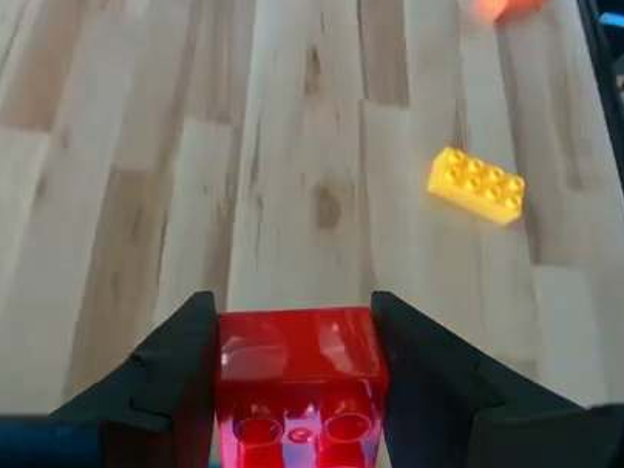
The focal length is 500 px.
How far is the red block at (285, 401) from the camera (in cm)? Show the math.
Physical size ~ 2.9 cm
Opposite edges: (217, 404), (384, 397)
Apparent size = sqrt((384 - 217)**2 + (404 - 397)**2) = 167 px
Distance from the camera = focal length * physical size / apparent size = 500 * 2.9 / 167 = 8.7 cm
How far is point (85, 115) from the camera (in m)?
0.346
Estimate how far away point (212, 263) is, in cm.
31.9
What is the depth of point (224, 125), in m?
0.360
